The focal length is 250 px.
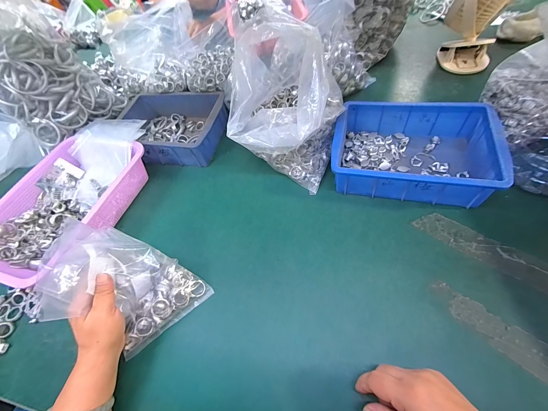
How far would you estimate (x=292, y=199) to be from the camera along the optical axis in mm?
462

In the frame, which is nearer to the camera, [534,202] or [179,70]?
[534,202]

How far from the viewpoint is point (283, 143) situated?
0.382 metres

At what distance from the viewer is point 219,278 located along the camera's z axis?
1.292 feet

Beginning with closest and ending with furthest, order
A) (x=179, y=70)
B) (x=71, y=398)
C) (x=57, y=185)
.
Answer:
(x=71, y=398) < (x=57, y=185) < (x=179, y=70)

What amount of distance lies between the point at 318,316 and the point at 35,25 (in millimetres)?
787

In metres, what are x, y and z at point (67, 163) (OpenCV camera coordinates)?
(-0.449, -0.092, 0.533)

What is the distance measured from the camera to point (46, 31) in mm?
532

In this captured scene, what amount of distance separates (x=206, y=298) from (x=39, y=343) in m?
0.265

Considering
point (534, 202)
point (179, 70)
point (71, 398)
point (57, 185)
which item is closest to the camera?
point (71, 398)

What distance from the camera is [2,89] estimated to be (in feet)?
1.618

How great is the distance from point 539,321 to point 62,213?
0.777m

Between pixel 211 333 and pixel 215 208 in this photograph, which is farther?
pixel 215 208

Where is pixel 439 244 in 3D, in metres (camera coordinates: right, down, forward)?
(0.248, 0.059, 0.369)

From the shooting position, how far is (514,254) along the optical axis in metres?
0.345

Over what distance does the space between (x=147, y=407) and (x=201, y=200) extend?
0.323 m

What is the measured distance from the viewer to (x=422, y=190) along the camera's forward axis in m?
0.385

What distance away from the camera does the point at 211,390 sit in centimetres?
31.7

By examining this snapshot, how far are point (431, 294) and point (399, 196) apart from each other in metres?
0.157

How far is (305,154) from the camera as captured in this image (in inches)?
17.99

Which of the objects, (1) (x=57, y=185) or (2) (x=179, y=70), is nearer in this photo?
(1) (x=57, y=185)

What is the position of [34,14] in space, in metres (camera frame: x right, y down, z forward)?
(-0.495, -0.396, 0.509)

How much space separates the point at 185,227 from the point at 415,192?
406 millimetres
